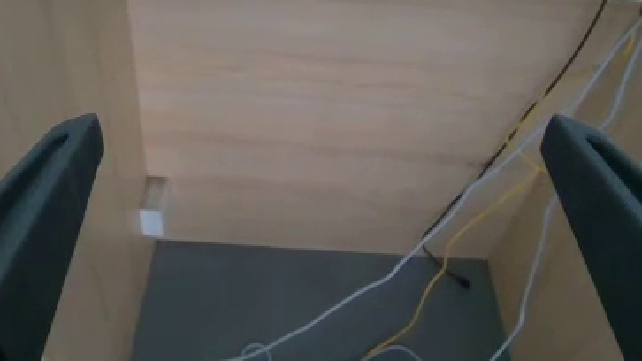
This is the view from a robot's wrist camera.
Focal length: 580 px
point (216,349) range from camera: 1107 mm.
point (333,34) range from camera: 880 mm.
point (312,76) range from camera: 936 mm.
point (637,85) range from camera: 868 mm.
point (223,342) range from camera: 1117 mm.
